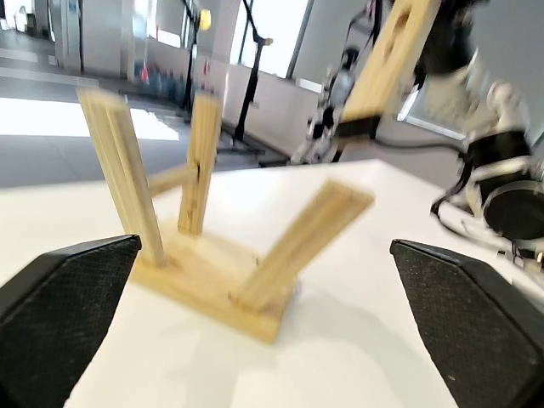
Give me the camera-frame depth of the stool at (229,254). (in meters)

About 0.388 metres.

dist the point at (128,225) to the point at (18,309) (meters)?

About 0.236 metres.

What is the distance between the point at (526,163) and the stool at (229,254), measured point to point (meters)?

About 0.377 metres.

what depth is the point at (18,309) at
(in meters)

About 0.051 metres.

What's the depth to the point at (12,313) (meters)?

About 0.051 metres.

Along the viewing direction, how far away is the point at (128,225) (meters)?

About 0.267 metres.

